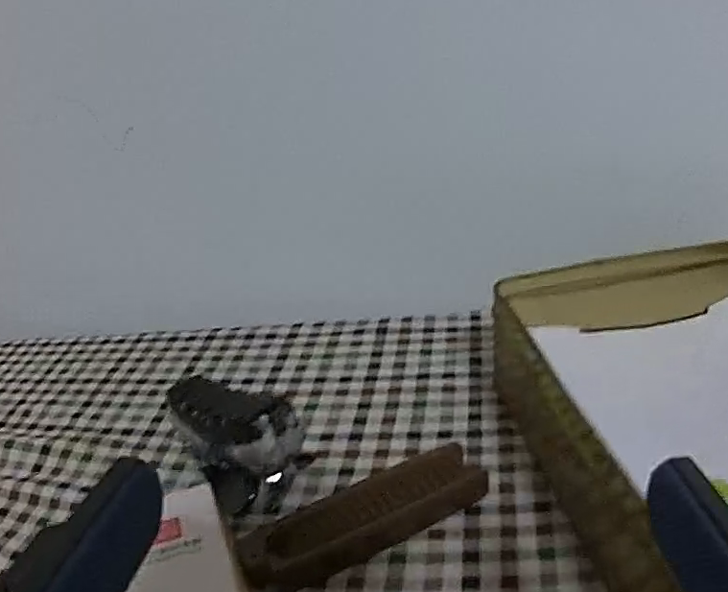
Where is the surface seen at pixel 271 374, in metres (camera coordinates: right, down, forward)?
(-0.051, 0.044, 0.322)

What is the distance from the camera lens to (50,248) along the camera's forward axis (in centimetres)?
38.0

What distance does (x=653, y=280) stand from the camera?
29.1cm

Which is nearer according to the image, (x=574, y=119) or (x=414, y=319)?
(x=574, y=119)

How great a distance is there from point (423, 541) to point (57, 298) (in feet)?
1.06

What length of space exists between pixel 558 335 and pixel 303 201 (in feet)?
0.55

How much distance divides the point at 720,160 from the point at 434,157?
18.3 cm

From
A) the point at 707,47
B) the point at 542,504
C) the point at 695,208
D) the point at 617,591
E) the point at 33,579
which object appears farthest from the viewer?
the point at 695,208

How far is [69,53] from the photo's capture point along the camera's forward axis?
0.33 m

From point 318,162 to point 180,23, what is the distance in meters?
0.12

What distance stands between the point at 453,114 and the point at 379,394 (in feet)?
0.53

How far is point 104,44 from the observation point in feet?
1.06

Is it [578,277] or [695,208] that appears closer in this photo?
[578,277]

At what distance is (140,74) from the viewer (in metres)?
0.33

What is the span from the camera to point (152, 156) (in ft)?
1.15

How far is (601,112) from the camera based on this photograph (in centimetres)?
31.0

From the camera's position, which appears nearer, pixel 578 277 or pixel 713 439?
pixel 713 439

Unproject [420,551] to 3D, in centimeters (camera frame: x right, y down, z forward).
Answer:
(2.0, 9.4, 20.1)

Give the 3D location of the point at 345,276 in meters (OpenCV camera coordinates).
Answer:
(-0.011, -0.012, 0.367)

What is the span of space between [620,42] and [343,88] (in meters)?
0.16

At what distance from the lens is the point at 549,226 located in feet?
1.12

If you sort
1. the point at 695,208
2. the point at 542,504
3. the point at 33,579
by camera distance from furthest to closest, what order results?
1. the point at 695,208
2. the point at 542,504
3. the point at 33,579

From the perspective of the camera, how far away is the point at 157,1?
0.31 m
